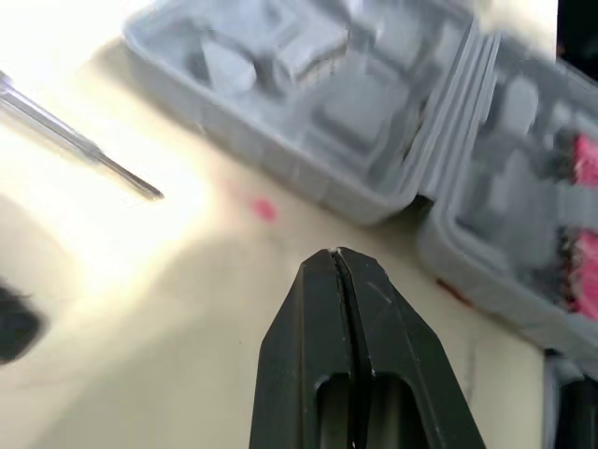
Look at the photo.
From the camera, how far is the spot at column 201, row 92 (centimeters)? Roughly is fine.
That's 13 centimeters.
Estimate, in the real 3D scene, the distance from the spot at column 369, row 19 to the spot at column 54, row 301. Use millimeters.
About 217 millimeters apart.
